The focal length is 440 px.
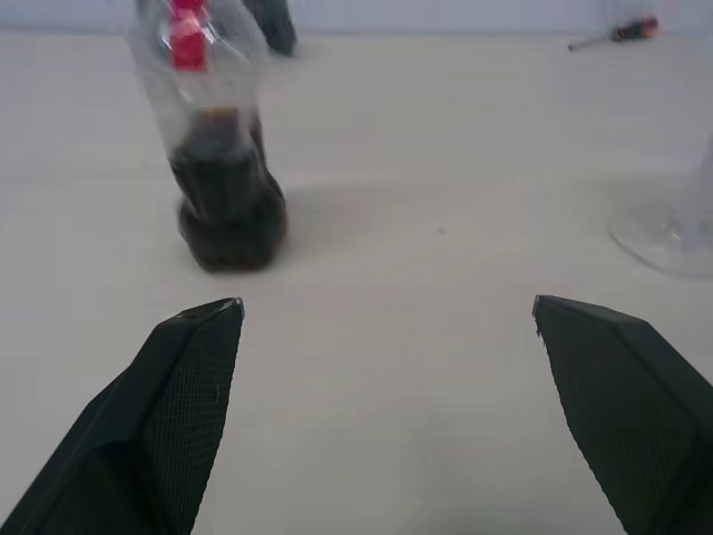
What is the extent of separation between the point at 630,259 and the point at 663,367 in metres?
0.205

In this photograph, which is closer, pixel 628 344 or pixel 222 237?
pixel 628 344

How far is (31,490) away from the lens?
0.054m

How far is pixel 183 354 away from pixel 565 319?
0.073 m

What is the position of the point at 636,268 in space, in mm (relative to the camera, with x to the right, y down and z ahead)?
(150, -1, 234)

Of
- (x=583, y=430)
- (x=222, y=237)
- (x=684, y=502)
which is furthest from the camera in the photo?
(x=222, y=237)

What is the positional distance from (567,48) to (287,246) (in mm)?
487

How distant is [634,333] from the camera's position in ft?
0.236

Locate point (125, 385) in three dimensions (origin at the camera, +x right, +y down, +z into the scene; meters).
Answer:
(-0.033, 0.016, 0.063)

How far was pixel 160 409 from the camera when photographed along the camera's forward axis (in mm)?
62

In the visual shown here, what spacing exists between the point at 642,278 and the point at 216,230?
22.0 centimetres

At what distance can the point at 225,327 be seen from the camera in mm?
91

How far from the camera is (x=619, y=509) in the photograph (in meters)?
0.070

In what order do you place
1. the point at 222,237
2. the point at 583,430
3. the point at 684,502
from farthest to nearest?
the point at 222,237
the point at 583,430
the point at 684,502

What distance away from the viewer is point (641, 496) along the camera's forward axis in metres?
0.065

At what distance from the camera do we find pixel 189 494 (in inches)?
2.73

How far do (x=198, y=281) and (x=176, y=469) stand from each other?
0.541 feet

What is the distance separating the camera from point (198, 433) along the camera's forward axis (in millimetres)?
73

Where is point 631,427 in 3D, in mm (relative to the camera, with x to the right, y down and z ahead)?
(43, 24, 68)

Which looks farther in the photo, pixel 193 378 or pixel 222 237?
pixel 222 237

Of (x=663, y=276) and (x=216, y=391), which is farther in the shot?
(x=663, y=276)

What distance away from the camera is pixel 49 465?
0.184 ft
